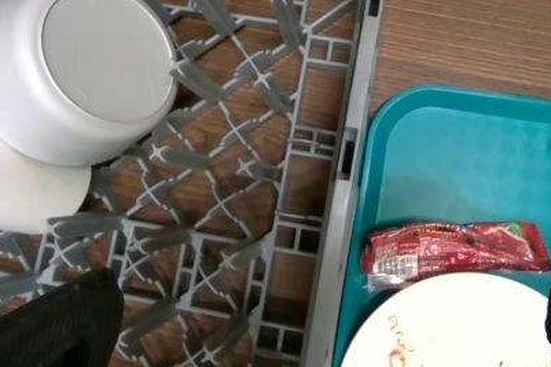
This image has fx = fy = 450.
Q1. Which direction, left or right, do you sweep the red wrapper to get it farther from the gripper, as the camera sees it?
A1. right

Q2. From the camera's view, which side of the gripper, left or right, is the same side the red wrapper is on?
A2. right

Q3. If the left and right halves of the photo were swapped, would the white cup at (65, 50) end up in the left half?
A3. no

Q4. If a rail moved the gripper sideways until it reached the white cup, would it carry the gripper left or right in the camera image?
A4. left

